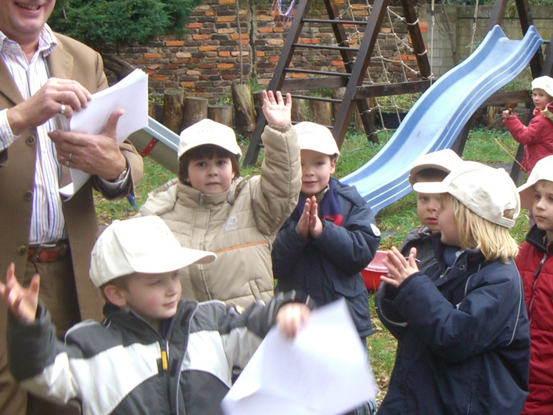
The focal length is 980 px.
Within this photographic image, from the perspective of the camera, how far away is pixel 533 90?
8126mm

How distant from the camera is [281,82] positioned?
10148 millimetres

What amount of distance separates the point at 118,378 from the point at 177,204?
3.87 feet

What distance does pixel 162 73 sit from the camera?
14603 mm

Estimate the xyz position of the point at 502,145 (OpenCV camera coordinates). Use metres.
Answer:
(2.65, -0.73, 11.39)

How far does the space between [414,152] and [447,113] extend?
0.54 metres

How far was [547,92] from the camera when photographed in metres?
7.76

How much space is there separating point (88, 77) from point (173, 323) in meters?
0.85

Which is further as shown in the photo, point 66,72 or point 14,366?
point 66,72

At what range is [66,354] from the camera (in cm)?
243

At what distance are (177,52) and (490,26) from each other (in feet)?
20.5

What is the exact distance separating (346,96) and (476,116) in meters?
4.64

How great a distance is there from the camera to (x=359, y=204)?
151 inches

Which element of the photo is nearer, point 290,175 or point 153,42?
point 290,175

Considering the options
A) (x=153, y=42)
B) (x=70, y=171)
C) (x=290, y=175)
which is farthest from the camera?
(x=153, y=42)

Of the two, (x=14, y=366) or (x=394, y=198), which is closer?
(x=14, y=366)

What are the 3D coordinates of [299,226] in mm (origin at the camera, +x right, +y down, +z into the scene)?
(80, 67, 3419)

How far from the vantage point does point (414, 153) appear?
27.9 feet

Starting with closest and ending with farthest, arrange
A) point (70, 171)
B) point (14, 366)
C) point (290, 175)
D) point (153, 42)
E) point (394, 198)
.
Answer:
1. point (14, 366)
2. point (70, 171)
3. point (290, 175)
4. point (394, 198)
5. point (153, 42)

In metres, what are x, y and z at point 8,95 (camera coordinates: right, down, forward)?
(-0.72, -0.30, 2.69)

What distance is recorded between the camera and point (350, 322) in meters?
2.27

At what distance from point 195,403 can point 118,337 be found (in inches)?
9.9

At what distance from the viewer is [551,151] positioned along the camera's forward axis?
7830 millimetres
